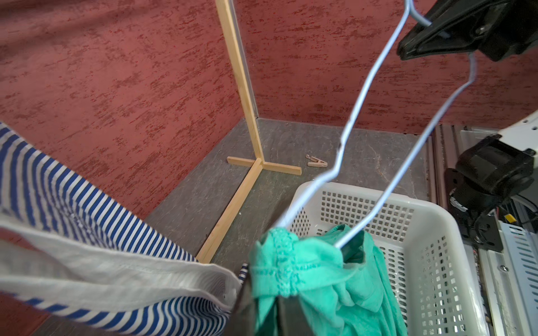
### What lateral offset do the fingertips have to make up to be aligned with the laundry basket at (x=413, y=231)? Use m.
0.277 meters to the right or so.

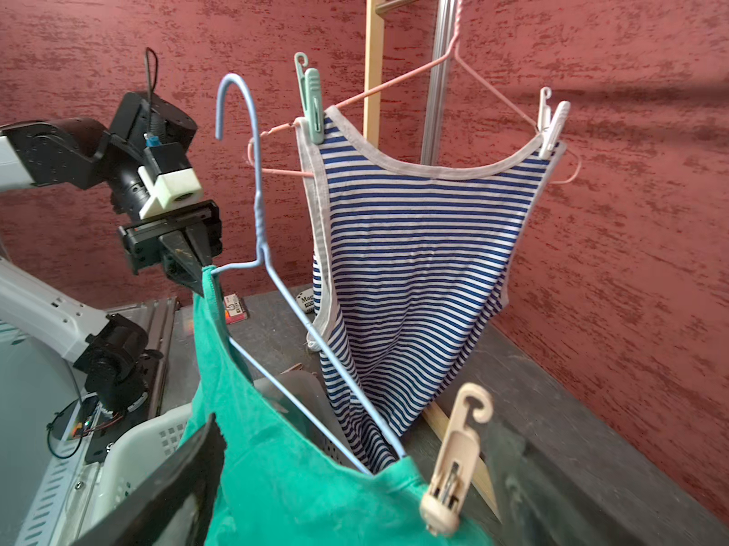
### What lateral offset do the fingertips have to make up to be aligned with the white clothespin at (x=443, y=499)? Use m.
0.037 meters to the right or so.

